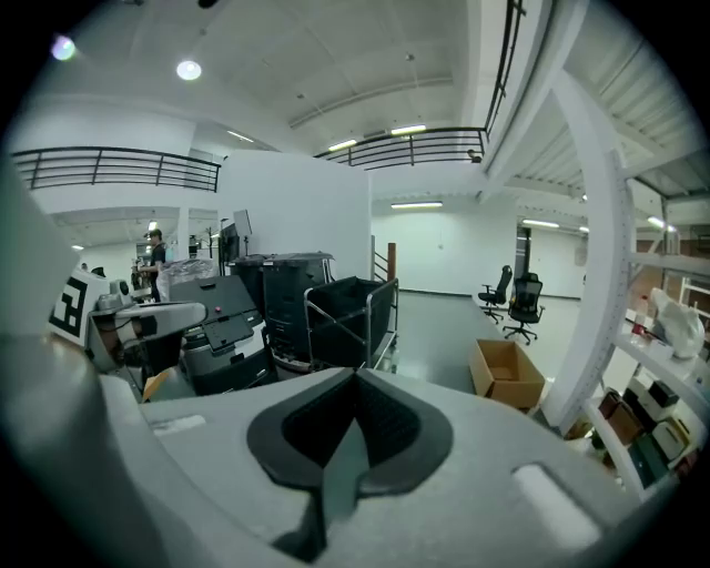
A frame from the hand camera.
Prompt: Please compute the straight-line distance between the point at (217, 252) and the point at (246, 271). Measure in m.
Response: 1.831

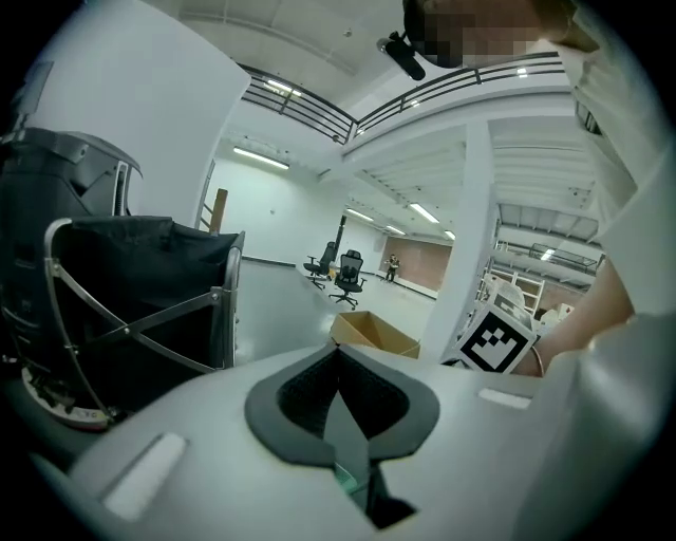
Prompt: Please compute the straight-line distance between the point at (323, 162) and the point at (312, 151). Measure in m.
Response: 0.327

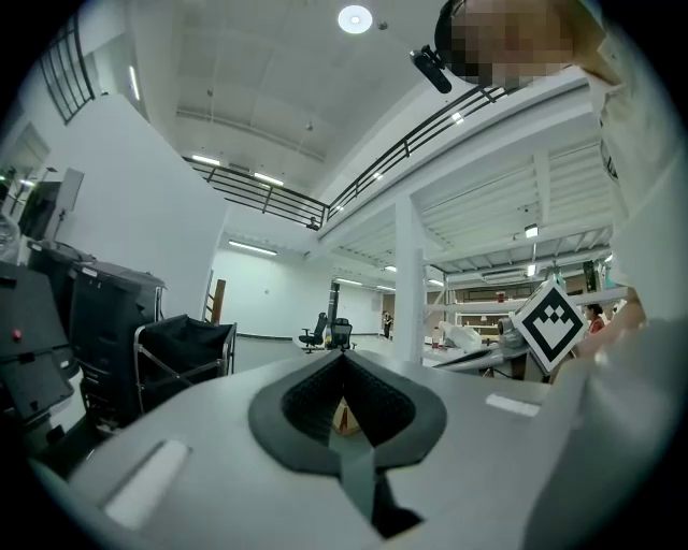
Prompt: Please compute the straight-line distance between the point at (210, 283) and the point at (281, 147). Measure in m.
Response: 5.081

